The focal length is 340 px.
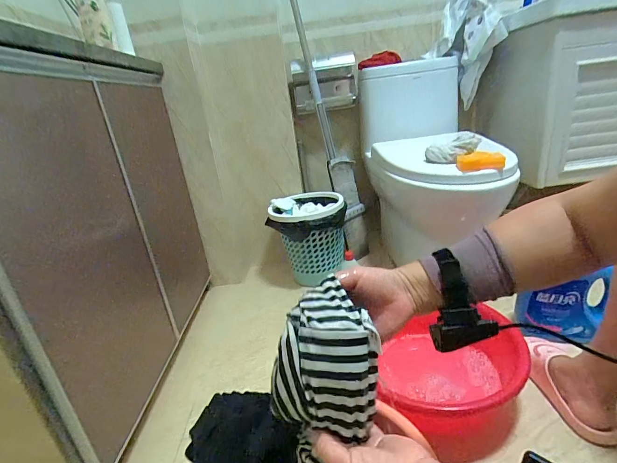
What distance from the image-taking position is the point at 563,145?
104.4 cm

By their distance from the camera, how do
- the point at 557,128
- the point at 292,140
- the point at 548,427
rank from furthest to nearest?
the point at 292,140 → the point at 557,128 → the point at 548,427

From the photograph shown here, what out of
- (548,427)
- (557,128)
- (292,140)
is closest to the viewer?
(548,427)

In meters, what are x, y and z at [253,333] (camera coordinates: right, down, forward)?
(-0.167, 0.309, 1.028)

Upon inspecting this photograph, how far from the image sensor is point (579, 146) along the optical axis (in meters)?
1.041

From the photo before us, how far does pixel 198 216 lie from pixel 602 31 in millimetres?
1330

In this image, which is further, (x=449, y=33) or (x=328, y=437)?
(x=449, y=33)

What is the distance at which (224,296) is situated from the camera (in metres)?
1.227

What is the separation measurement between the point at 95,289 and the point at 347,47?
4.090 ft

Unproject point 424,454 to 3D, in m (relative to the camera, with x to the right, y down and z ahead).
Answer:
(0.104, 0.199, 0.305)

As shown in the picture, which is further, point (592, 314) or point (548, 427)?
point (592, 314)

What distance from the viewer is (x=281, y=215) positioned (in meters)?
1.100

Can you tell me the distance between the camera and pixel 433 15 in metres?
1.312

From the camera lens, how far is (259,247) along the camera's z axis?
1353 millimetres

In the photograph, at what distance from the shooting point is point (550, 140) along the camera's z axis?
1031 millimetres

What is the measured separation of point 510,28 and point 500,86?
0.578 ft

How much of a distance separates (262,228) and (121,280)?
22.03 inches

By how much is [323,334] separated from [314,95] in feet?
3.818

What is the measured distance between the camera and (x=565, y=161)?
1.058 m

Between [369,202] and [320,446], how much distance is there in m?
1.043

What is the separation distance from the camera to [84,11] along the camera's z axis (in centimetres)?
82.7

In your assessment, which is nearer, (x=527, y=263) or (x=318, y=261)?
(x=527, y=263)

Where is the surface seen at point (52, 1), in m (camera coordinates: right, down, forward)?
(-0.682, -0.614, 0.909)
